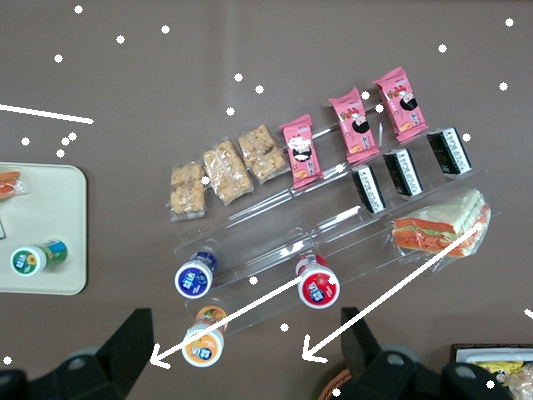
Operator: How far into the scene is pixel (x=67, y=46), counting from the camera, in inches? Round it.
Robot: It's 25 inches away.
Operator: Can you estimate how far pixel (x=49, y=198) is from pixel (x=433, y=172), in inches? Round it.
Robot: Around 30 inches.
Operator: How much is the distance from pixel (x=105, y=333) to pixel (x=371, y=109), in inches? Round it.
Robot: Around 28 inches.
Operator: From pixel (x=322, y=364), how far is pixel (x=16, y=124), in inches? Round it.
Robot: approx 31 inches
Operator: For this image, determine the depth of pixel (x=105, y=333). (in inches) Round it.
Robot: 26 inches from the camera.
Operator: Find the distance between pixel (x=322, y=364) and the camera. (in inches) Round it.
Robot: It's roughly 26 inches from the lens.
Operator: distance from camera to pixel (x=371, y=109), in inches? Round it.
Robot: It's 24 inches away.
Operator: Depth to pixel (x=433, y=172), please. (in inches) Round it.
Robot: About 25 inches from the camera.
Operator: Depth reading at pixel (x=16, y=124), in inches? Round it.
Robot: Approximately 25 inches.
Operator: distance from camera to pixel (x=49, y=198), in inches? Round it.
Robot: Approximately 25 inches.
